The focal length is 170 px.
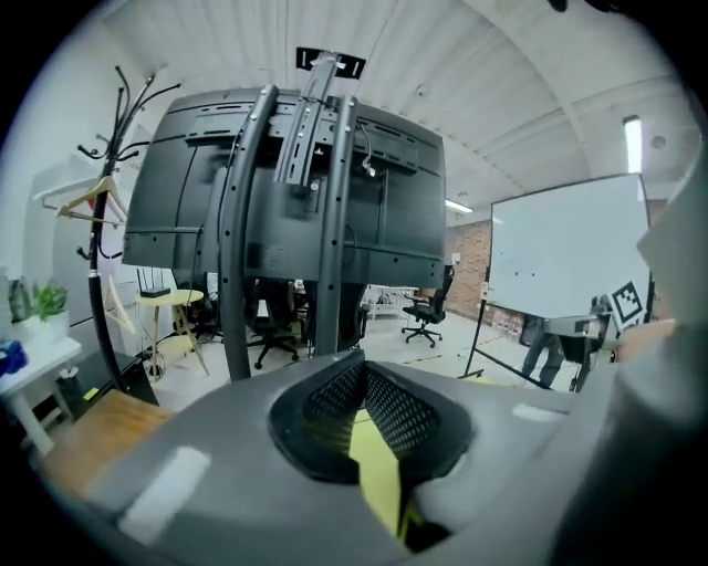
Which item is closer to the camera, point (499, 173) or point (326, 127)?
point (326, 127)

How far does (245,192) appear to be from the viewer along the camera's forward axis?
0.889ft

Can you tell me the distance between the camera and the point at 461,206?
2.945m

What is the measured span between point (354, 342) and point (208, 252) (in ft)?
4.031

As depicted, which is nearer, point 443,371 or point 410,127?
point 410,127

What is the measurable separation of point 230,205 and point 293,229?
0.514ft

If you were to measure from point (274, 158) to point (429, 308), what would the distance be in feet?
7.425

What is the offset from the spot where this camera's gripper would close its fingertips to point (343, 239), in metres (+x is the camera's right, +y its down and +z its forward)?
(-0.037, -0.136, 0.226)

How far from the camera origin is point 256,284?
1385 mm

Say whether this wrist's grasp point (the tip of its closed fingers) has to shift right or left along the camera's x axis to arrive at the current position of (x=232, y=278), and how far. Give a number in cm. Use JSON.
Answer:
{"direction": "left", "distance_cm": 24.7}

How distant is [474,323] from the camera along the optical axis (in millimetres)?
3216

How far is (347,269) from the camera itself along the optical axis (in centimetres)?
45.2

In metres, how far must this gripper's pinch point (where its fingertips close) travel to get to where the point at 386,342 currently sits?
2.336

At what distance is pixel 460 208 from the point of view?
3012 millimetres

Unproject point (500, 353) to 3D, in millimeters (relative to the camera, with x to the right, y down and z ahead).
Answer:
(2114, 1097, 1903)

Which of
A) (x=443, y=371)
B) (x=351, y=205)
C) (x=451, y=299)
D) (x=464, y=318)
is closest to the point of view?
(x=351, y=205)

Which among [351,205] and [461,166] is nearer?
[351,205]

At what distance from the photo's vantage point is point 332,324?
345 mm

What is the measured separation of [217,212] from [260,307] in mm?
1255

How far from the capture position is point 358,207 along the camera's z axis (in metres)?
0.462

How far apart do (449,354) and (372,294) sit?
1590 mm

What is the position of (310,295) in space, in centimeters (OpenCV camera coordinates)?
(-37.8, 13.0, 129.4)

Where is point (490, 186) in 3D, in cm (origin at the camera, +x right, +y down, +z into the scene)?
(246.6, -173.7, 236.9)

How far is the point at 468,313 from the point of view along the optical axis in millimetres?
3602

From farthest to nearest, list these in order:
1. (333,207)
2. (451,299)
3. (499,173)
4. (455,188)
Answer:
(451,299) > (455,188) > (499,173) > (333,207)

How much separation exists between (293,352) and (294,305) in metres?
0.541

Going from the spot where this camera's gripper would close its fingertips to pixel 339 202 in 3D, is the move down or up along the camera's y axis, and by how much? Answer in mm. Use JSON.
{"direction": "up", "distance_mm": 209}
